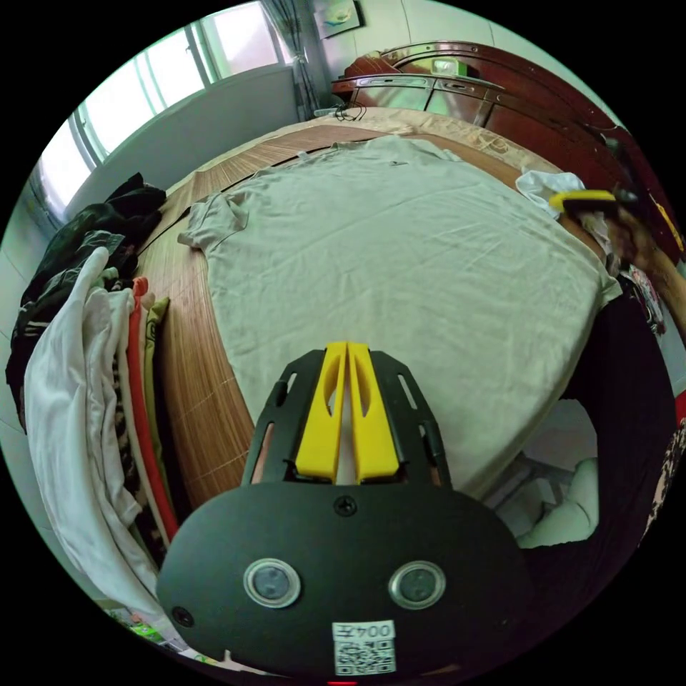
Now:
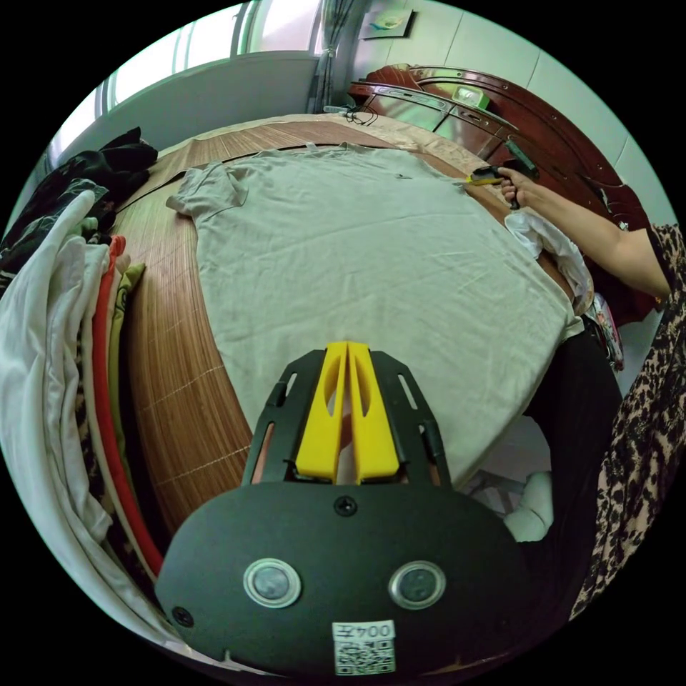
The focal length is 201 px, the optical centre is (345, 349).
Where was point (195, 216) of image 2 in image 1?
[204, 248]
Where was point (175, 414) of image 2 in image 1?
[200, 422]
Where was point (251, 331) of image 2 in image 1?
[256, 344]
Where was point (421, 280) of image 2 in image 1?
[422, 265]
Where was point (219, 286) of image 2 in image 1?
[228, 308]
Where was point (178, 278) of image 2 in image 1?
[196, 305]
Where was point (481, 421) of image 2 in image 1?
[502, 413]
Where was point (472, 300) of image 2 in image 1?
[484, 276]
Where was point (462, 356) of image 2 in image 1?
[475, 340]
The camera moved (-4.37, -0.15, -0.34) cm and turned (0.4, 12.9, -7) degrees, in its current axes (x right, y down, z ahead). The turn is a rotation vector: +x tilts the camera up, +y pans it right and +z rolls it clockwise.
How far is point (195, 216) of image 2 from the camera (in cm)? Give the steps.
Match in image 1: (204, 248)
Lens distortion: too large to triangulate
Estimated depth ≈ 21.7 cm
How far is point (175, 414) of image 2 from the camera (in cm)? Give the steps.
Match in image 1: (200, 422)
Lens distortion: too large to triangulate
Estimated depth ≈ 13.7 cm
